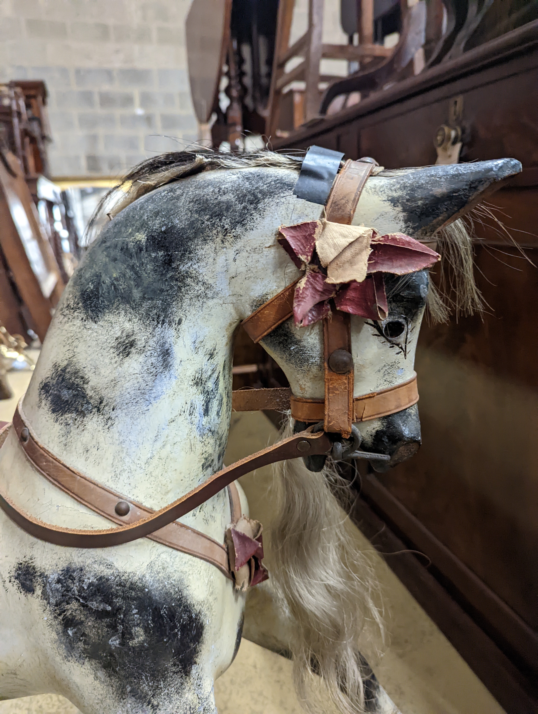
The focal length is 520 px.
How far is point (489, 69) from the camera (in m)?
0.619
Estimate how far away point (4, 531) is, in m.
0.451
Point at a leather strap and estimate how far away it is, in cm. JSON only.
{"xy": [338, 318], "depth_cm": 42.5}
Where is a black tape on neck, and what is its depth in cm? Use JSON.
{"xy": [317, 174], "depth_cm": 42.3}
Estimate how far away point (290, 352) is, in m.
0.447
